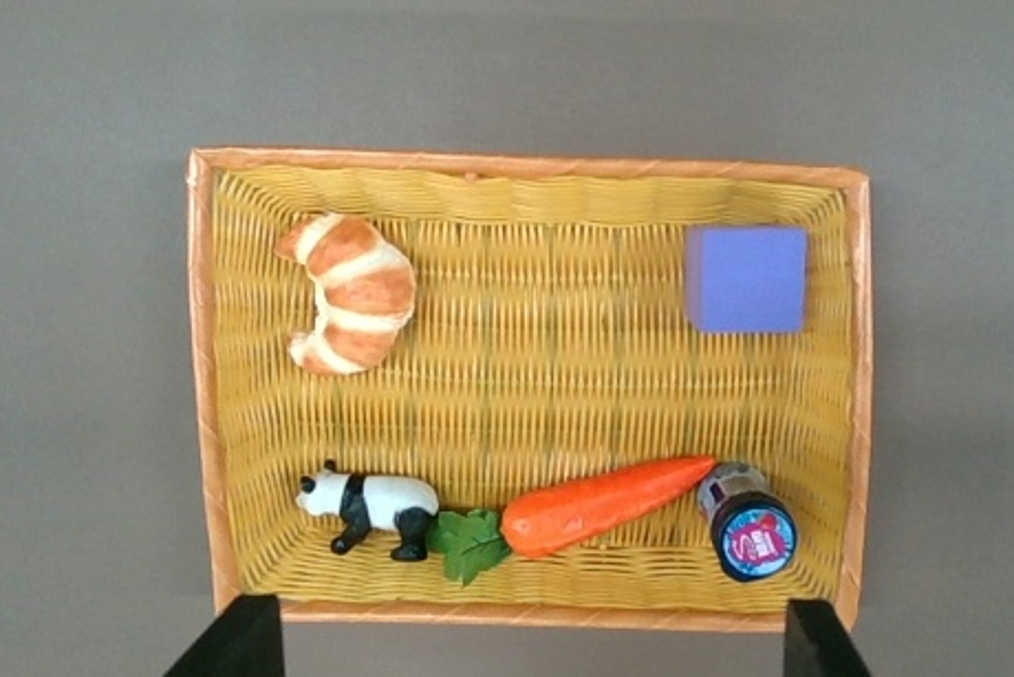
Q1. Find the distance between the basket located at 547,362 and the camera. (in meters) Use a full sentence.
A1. In this image, the depth of the basket located at 547,362 is roughly 0.560 meters.

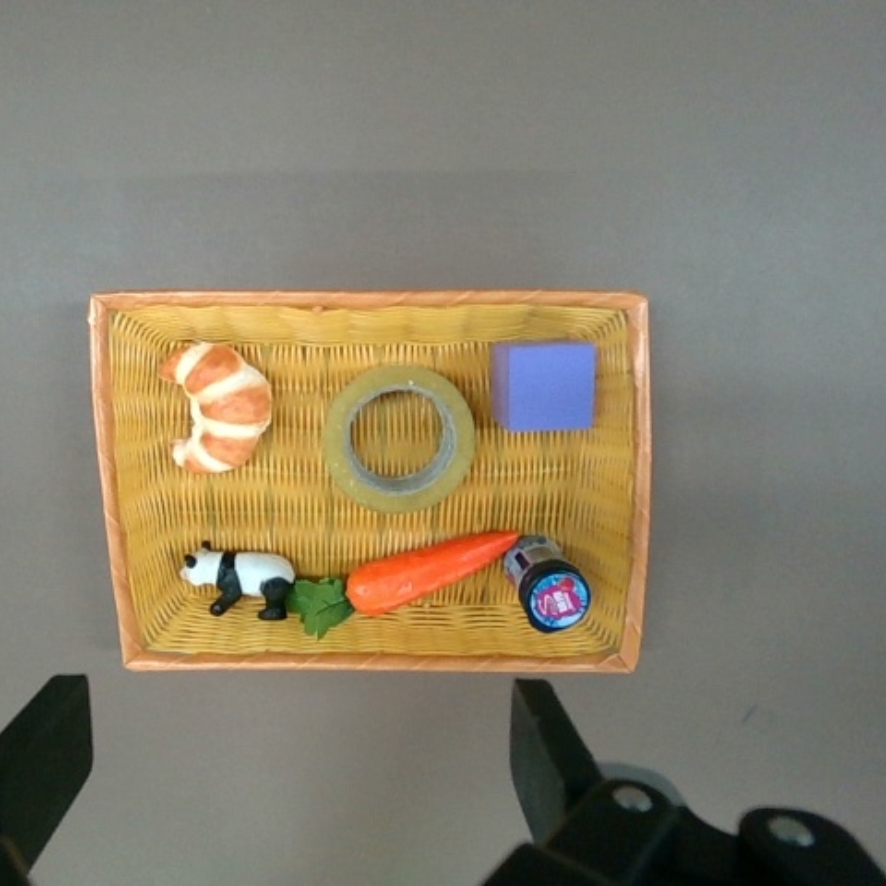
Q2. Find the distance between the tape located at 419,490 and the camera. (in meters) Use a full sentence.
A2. In this image, the depth of the tape located at 419,490 is roughly 0.530 meters.

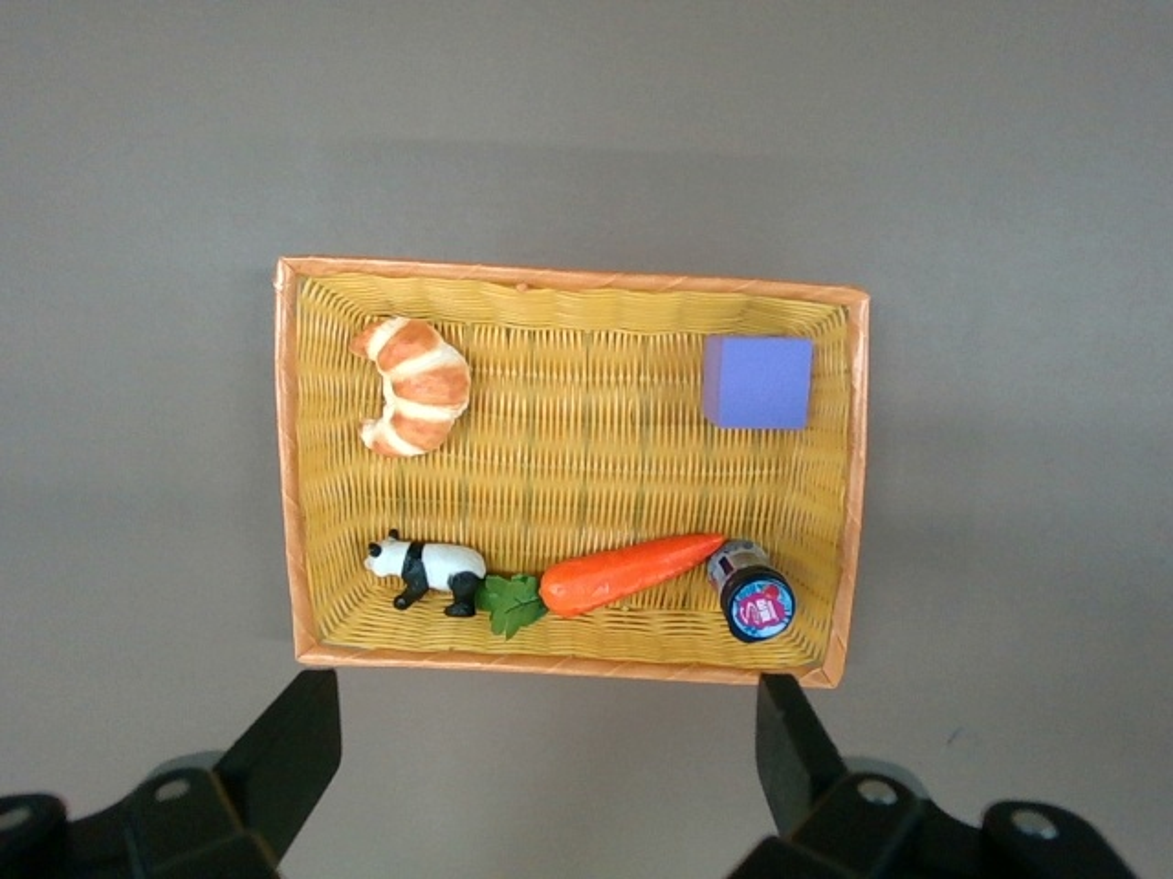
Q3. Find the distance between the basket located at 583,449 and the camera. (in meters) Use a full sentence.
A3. In this image, the depth of the basket located at 583,449 is roughly 0.541 meters.

